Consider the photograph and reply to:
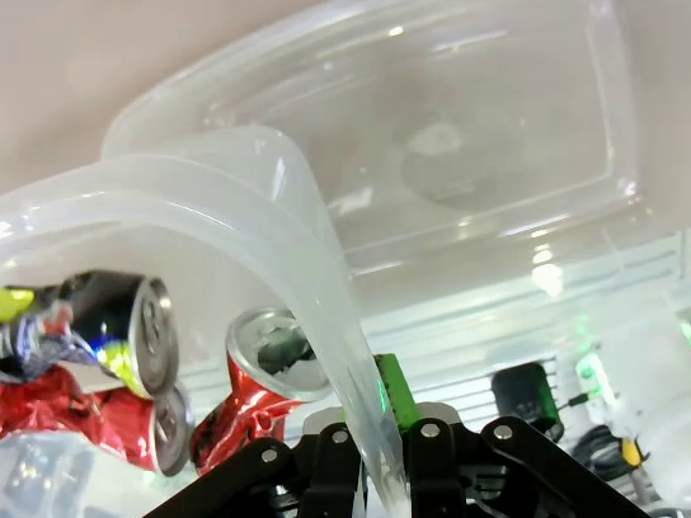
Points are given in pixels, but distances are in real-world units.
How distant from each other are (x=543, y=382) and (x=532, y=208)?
34.1 cm

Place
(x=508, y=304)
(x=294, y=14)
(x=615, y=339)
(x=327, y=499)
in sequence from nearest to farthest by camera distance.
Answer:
1. (x=327, y=499)
2. (x=294, y=14)
3. (x=508, y=304)
4. (x=615, y=339)

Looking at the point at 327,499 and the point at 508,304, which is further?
the point at 508,304

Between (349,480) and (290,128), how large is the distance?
23.6cm

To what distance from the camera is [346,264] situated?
13.22 inches

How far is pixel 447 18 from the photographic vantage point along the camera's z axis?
243mm

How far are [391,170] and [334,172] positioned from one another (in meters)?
0.037

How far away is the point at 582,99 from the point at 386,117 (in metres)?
0.130

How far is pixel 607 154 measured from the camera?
0.278m

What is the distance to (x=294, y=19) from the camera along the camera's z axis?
0.814ft

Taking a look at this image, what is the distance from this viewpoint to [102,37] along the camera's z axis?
251mm

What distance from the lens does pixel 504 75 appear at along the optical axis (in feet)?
0.848

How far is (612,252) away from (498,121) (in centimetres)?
14.5

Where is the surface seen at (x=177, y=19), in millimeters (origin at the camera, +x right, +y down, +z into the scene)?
(-106, -150, 248)

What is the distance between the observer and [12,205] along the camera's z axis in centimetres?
31.1

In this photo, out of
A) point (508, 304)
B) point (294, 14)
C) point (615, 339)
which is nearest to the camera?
point (294, 14)

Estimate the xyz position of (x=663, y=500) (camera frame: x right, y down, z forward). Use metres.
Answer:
(0.336, 0.255, 0.355)

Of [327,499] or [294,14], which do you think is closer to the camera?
[327,499]

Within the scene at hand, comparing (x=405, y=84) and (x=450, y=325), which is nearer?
(x=405, y=84)

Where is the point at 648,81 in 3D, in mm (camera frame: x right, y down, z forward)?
(202, -123, 247)

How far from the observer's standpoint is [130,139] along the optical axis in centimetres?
29.0

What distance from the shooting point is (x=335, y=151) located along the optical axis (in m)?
0.292

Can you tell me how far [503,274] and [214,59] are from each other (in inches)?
10.02
